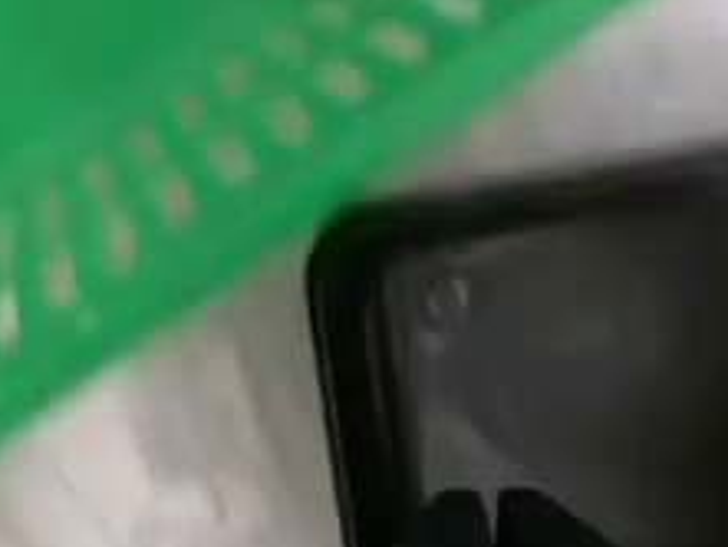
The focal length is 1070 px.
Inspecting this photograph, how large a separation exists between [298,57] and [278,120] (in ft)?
0.057

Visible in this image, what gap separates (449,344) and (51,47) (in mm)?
71

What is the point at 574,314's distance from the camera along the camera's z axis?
0.170 metres

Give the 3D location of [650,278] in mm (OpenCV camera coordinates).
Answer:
(46, 1, 172)

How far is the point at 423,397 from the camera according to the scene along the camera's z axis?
6.58 inches

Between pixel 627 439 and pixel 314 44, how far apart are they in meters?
0.089

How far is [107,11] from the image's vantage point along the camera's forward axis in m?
0.145

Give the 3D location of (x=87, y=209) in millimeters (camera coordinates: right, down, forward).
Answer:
(-30, -7, 120)

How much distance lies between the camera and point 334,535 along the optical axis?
172 mm

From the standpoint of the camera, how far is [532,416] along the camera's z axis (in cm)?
17.2

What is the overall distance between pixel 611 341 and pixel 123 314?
4.01 inches

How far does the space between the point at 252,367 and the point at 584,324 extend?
0.174 ft

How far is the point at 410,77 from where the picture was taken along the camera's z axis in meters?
0.100

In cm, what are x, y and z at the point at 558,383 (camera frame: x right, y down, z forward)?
(3.2, 1.8, 17.2)

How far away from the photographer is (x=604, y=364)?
0.173 metres

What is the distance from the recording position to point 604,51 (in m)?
0.165

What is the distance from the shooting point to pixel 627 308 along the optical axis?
0.563ft

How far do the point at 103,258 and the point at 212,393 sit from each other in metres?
0.061
